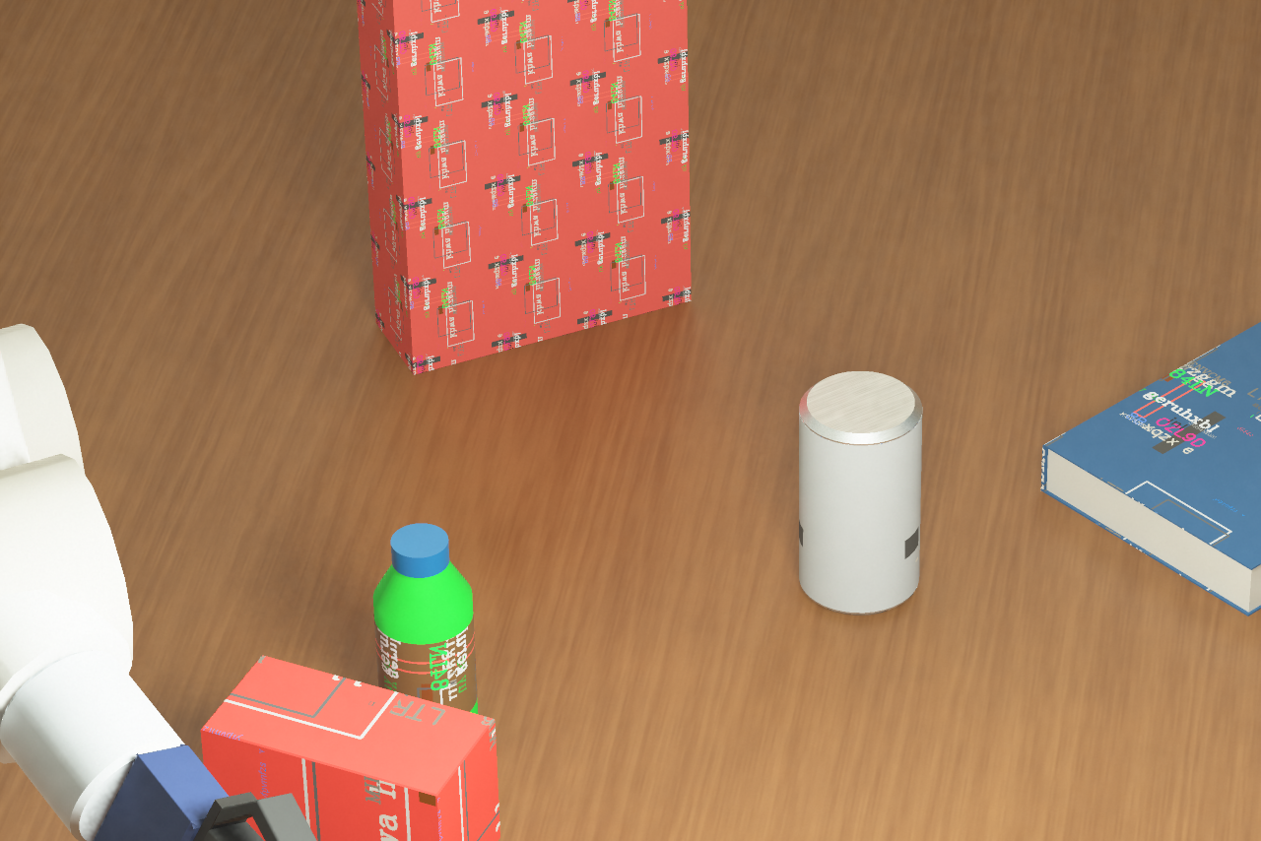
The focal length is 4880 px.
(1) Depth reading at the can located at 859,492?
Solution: I'd say 2.60m.
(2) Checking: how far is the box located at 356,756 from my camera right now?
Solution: 2.44m, roughly.
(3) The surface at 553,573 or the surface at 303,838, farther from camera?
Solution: The surface at 553,573 is more distant.
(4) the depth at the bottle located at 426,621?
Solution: The depth is 2.52m.
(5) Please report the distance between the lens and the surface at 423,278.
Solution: It's roughly 2.82m from the lens.
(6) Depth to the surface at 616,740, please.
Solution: 2.57m.
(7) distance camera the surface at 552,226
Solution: It's about 2.83m away.
